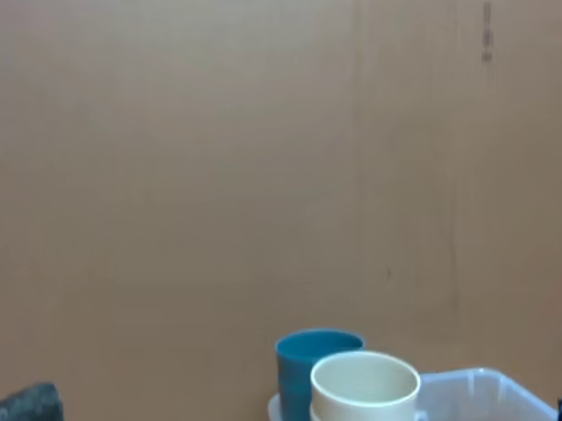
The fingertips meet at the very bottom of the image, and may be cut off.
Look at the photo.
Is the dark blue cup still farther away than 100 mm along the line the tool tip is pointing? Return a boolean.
True
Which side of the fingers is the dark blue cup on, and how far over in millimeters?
Left: 16 mm.
